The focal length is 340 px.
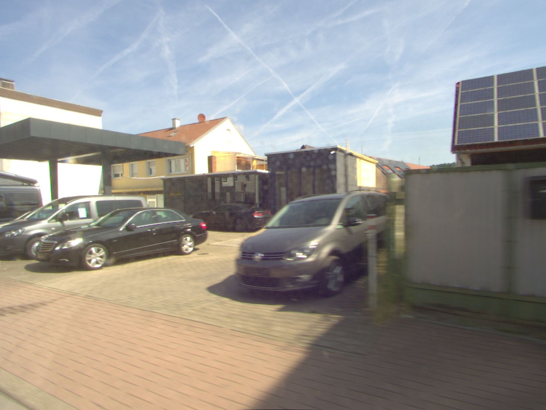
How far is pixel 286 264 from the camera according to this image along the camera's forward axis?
534cm

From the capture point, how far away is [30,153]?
17819mm

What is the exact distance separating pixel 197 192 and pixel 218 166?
4669 millimetres

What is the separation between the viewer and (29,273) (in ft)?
25.8

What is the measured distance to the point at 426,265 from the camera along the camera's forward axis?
3848 millimetres

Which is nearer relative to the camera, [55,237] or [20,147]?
[55,237]

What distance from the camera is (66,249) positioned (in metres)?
8.22

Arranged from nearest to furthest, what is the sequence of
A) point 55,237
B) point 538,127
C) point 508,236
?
point 508,236 < point 55,237 < point 538,127

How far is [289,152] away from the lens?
19357 mm

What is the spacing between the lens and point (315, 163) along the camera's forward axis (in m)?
18.6

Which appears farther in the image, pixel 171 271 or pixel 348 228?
pixel 171 271

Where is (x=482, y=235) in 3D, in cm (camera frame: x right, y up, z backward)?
(225, -32, -356)

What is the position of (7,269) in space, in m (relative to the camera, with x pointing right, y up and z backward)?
(-6.55, -1.53, -8.33)

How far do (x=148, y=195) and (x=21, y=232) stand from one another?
2213 centimetres

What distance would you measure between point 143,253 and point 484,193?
1004 cm

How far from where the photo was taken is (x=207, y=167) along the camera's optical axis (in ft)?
83.4

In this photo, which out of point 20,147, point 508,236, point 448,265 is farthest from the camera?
point 20,147

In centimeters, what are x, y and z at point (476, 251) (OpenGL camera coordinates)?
(220, -48, -358)

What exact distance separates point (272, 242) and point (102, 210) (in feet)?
24.1

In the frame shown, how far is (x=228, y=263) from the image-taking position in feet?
17.7

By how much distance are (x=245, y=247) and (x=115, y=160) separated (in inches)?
756

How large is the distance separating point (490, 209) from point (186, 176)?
2050cm

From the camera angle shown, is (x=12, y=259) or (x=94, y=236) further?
(x=12, y=259)
